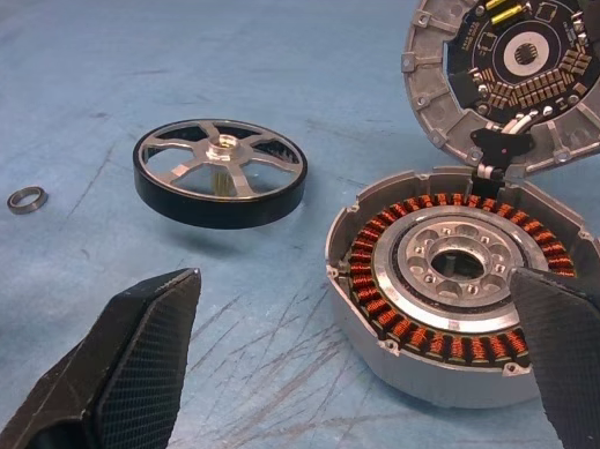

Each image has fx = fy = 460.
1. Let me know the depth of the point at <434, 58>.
I'd say 195 millimeters.
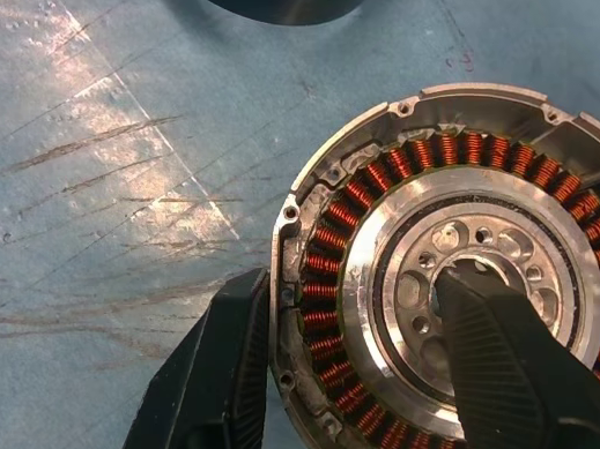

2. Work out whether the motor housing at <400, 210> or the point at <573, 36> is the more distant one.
I'd go with the point at <573, 36>.
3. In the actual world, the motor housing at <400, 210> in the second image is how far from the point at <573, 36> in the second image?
Just about 104 millimeters.
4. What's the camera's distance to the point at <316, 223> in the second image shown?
It's 110 millimeters away.
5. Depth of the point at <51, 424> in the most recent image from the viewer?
Looks like 111 millimeters.
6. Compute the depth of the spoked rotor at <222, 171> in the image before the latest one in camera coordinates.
Somewhere near 222 millimeters.
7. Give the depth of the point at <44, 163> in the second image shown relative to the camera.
Around 121 millimeters.
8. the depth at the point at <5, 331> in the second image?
Roughly 113 millimeters.
